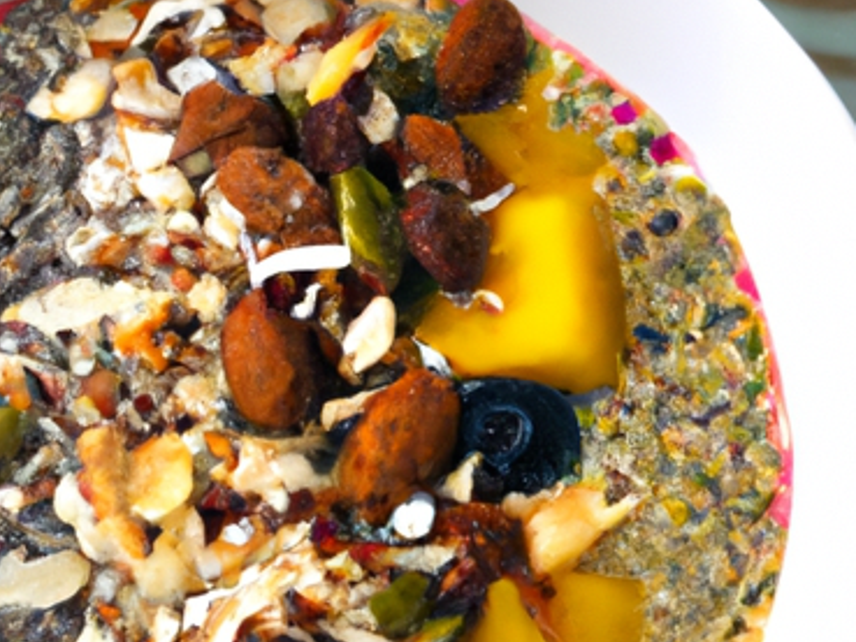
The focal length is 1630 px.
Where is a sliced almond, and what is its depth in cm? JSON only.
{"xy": [80, 304], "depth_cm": 19.8}
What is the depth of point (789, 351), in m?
0.201
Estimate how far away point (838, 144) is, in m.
0.188
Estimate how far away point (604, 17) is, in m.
0.199
